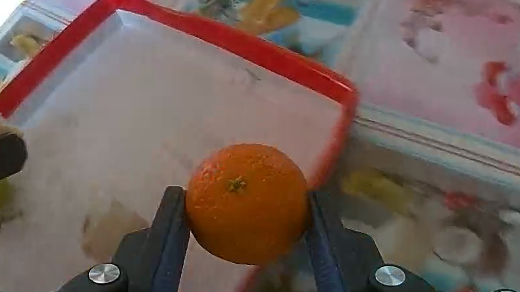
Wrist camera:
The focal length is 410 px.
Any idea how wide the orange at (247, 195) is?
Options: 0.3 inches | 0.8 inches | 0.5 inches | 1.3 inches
1.3 inches

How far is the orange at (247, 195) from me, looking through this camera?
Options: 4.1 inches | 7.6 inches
4.1 inches

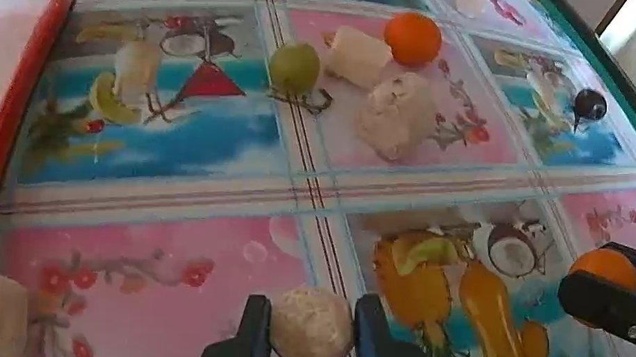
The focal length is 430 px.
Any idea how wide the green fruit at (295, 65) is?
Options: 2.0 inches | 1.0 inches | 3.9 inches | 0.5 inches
1.0 inches

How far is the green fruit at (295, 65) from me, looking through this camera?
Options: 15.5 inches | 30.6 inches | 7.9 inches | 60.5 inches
7.9 inches

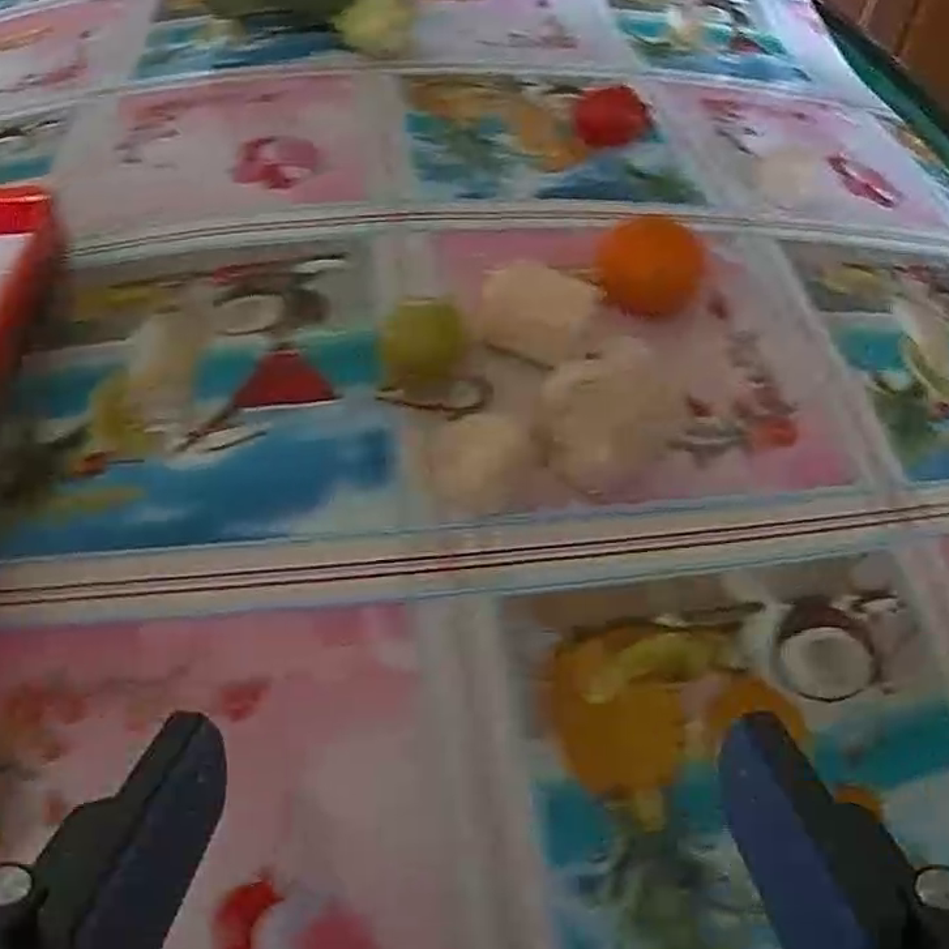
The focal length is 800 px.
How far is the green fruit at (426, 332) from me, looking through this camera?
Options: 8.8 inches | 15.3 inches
8.8 inches

